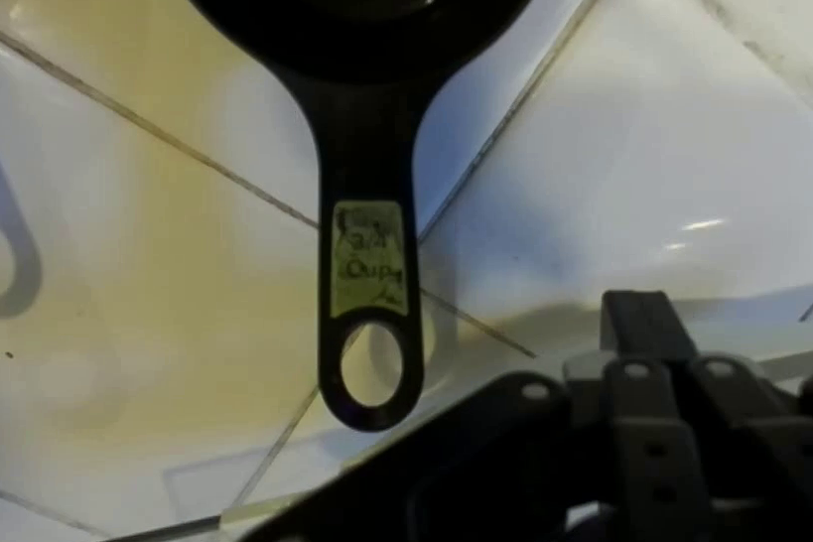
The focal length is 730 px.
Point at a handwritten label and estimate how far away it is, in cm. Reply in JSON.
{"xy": [367, 259], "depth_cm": 15.2}
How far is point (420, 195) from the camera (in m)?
0.189
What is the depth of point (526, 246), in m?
0.198
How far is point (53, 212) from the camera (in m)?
0.176
